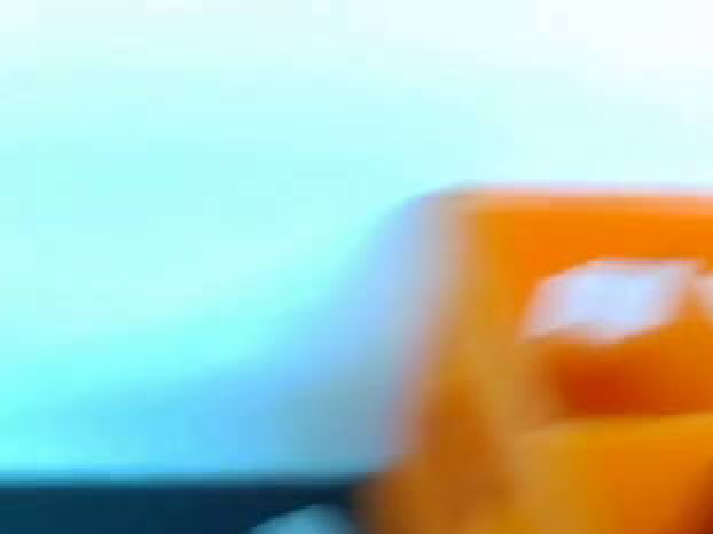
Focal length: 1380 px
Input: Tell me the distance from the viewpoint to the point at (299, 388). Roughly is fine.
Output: It's about 439 mm away.
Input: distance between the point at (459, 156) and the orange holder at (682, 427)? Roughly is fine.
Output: Best guess: 90 mm.
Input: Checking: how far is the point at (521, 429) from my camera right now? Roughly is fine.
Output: It's about 347 mm away.
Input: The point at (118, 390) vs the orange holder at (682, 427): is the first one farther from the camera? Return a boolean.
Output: True
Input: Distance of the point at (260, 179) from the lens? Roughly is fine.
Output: Estimated at 372 mm.
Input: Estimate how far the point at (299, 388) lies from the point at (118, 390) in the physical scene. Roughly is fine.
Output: Estimated: 57 mm.
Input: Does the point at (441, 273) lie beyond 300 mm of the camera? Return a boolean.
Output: True
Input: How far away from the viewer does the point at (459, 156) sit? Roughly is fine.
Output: Estimated at 376 mm.
